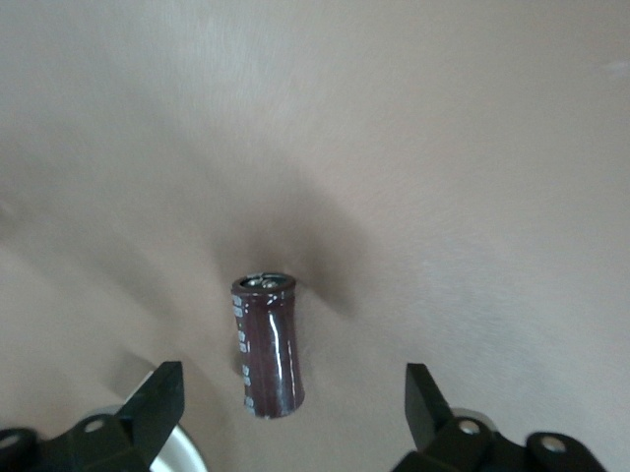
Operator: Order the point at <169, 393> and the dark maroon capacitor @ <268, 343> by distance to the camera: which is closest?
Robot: point at <169, 393>
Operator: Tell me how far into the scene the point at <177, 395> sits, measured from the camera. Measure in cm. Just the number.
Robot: 14.6
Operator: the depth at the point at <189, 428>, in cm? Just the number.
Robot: 20.4
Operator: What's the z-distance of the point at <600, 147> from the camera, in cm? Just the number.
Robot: 17.9
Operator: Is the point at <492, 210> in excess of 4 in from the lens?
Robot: yes
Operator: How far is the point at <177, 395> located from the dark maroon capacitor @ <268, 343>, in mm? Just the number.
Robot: 41
